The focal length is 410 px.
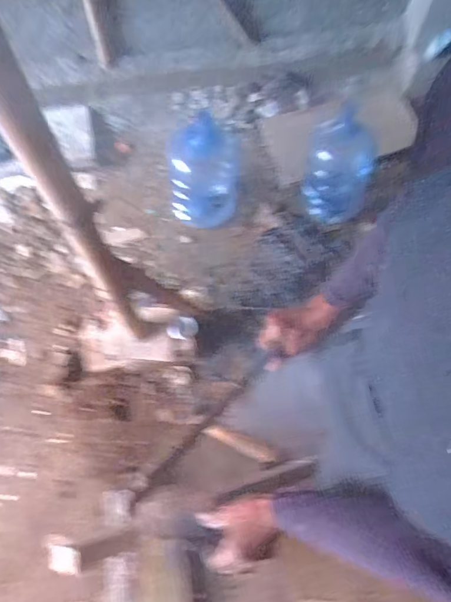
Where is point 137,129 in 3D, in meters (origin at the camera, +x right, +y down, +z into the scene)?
(-0.452, -0.881, 2.128)

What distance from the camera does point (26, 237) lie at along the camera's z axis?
190.7 cm

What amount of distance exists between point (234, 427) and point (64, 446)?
61.1 centimetres

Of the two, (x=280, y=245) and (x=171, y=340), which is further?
(x=280, y=245)

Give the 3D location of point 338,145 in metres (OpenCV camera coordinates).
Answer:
(0.460, -0.632, 1.682)

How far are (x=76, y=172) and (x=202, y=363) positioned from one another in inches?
44.46

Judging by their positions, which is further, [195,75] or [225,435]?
[195,75]

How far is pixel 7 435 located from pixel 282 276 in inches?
47.60

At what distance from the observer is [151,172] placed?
204.4 cm

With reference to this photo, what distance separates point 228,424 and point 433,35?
213.2 centimetres

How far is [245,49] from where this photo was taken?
204.6 centimetres

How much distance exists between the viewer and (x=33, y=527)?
1352 millimetres

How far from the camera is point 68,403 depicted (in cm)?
153.3

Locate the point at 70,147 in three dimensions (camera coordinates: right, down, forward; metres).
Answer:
(-0.750, -0.742, 2.005)

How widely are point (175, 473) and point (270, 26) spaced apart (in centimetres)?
193.1

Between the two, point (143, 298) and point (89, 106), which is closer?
point (143, 298)

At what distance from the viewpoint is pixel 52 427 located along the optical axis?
4.930ft

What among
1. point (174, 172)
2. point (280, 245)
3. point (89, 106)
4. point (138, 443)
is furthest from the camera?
point (89, 106)

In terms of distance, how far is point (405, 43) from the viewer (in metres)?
2.078

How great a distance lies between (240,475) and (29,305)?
106.8 centimetres

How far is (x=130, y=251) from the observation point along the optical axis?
1.808 m

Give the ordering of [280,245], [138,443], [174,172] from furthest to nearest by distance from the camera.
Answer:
1. [280,245]
2. [174,172]
3. [138,443]

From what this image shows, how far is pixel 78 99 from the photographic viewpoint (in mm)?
2056
